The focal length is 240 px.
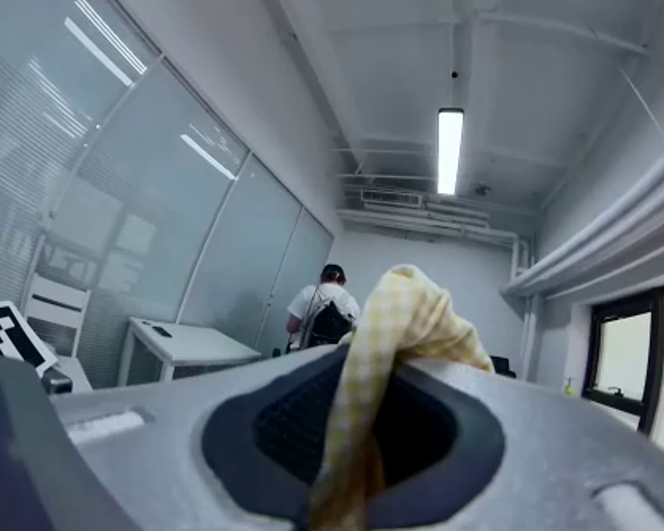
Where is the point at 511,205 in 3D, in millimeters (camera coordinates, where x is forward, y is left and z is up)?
(3082, -2800, 871)

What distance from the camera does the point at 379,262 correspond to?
3.962 meters

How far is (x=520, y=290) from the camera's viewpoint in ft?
8.781

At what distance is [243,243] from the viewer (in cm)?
242.0

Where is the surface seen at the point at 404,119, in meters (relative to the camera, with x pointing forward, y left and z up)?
(2.490, -0.876, 1.762)

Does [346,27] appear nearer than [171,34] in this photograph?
No

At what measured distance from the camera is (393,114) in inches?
97.74

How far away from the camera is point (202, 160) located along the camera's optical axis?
5.834 feet

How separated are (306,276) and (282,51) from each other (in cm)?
301.9

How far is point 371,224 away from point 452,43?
3.070 metres

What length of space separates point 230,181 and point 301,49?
5.701 feet

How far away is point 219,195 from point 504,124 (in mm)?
2985

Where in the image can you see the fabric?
(355, 463)

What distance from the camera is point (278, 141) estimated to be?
2475 mm

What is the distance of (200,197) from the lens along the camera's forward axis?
6.107ft

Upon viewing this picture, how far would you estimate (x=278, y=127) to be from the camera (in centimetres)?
240.8

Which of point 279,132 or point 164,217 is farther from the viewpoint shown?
point 279,132

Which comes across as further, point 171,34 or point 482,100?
point 482,100
